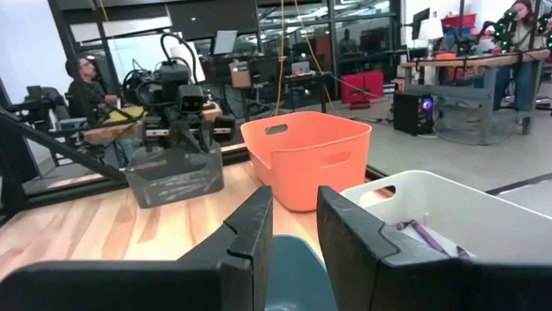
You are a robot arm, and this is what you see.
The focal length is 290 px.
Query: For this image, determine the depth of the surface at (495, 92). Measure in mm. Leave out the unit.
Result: 2880
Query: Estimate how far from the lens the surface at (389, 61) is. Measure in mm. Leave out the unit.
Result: 4641
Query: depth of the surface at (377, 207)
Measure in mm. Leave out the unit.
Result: 385
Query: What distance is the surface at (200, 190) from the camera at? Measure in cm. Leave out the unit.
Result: 60.2
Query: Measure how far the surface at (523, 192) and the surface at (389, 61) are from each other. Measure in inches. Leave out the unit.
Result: 121.6
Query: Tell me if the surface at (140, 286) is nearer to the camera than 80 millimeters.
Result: yes
